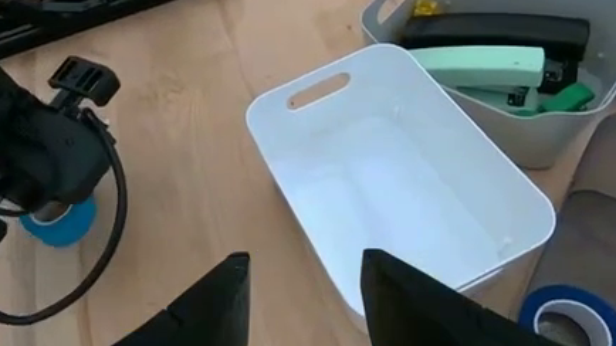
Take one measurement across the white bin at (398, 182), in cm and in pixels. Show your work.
Actual span ≈ 15.1 cm
Edges: (303, 228), (479, 130)
Span in pixels = √((479 - 303)² + (228 - 130)²) = 201 px
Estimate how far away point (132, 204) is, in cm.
42.7
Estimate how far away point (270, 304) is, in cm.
35.6
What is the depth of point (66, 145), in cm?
31.5
